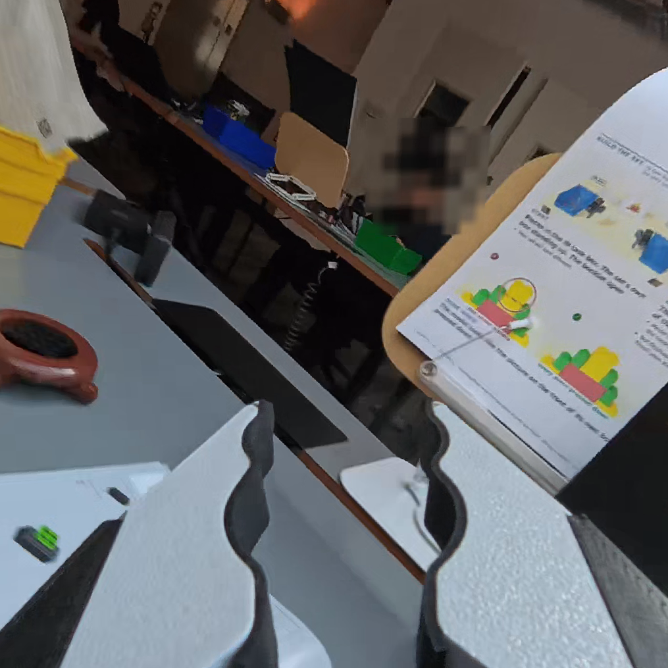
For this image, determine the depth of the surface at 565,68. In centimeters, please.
460.5
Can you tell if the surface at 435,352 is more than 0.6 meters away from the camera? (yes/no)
No
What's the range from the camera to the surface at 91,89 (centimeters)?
285.7
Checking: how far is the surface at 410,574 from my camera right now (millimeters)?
410
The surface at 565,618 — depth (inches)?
2.6
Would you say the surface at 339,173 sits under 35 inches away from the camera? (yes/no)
No
